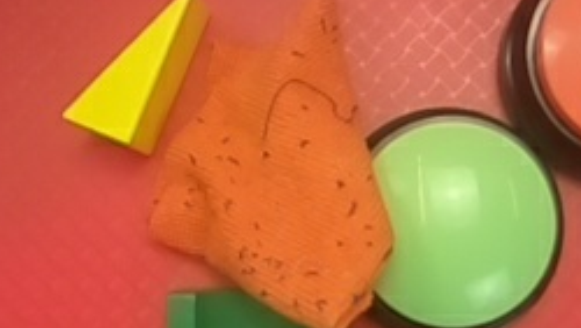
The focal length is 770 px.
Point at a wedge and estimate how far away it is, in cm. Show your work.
Location: (138, 70)
Opposite edges: (107, 137), (165, 8)
Apparent span = sqrt((165 - 107)^2 + (137 - 8)^2) = 141 px
True span: about 5.0 cm
Distance = focal length * true span / apparent span = 770 * 5.0 / 141 = 27.3 cm
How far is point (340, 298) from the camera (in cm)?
24.1
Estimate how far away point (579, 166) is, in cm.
28.6
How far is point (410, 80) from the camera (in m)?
0.294
